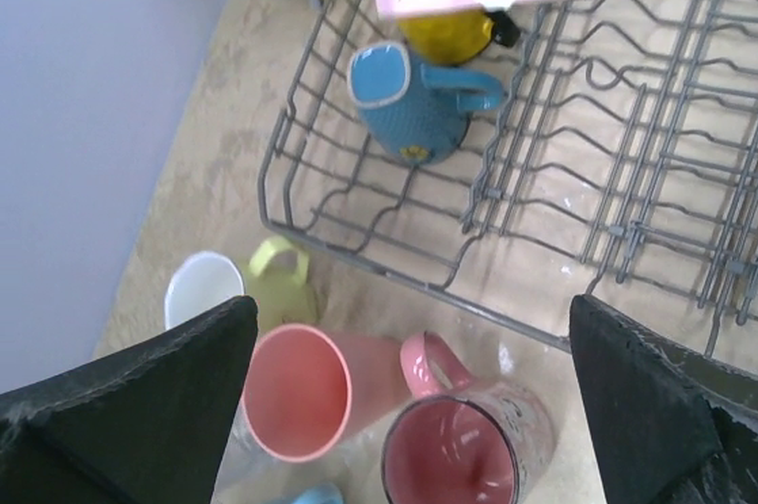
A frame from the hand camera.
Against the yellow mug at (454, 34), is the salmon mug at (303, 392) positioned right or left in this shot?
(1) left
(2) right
1
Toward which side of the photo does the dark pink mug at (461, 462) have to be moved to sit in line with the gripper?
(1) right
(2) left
2
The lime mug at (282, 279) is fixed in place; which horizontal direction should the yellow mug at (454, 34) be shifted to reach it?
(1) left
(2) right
1
